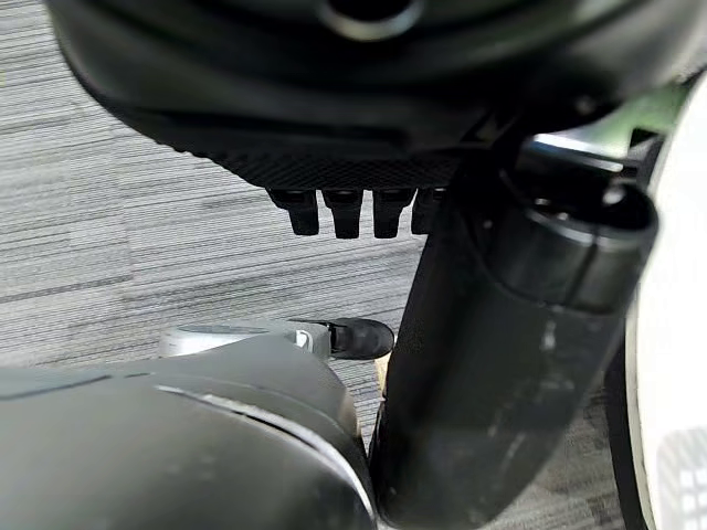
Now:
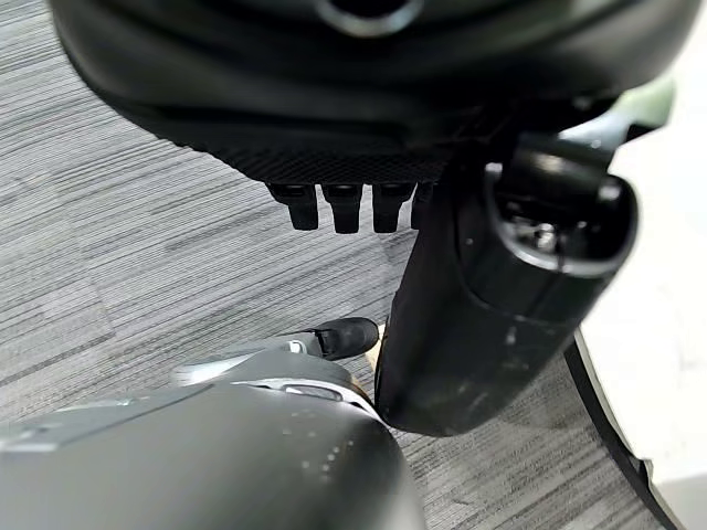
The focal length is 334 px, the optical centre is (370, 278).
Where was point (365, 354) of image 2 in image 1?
[374, 361]
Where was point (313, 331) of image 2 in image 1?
[327, 324]
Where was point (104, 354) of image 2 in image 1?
[117, 295]
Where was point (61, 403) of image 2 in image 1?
[65, 332]
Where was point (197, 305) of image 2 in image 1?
[219, 269]
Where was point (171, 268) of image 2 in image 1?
[203, 226]
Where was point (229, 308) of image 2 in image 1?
[250, 279]
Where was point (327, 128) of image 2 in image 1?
on the gripper
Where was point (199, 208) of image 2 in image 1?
hidden
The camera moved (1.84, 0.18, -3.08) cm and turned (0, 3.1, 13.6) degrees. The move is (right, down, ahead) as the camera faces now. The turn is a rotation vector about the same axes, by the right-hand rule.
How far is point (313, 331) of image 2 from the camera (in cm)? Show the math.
In image 1: (327, 324)
Lens distortion: small
Corrected for the turn = (327, 324) rotated by (0, -3.1, -13.6) degrees = (321, 335)
Shift in x = 321 − 313 = 8 px, too small to triangulate
Depth ≈ 56.9 cm
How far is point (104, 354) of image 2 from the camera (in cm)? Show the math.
In image 1: (117, 295)
Lens distortion: small
Corrected for the turn = (117, 295) rotated by (0, -3.1, -13.6) degrees = (99, 360)
Shift in y = 360 − 354 = 6 px, too small to triangulate
Depth ≈ 54.8 cm
